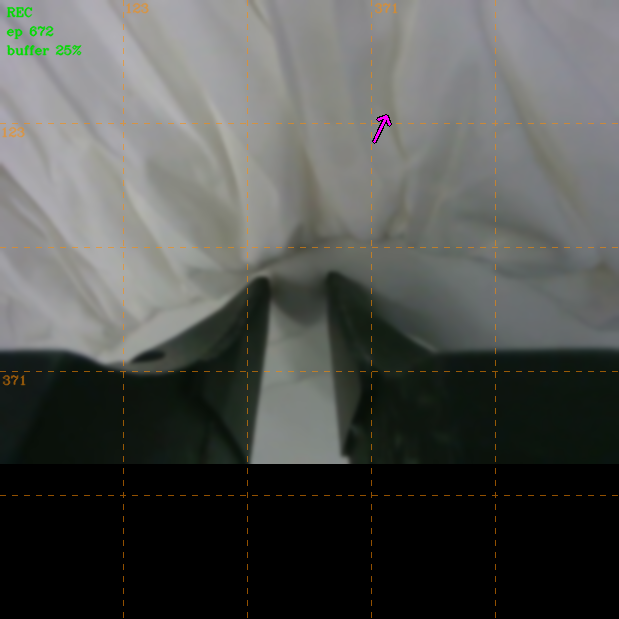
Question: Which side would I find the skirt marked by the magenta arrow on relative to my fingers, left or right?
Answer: The answer is right.

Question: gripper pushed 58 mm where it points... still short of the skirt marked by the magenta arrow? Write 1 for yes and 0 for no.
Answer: 0

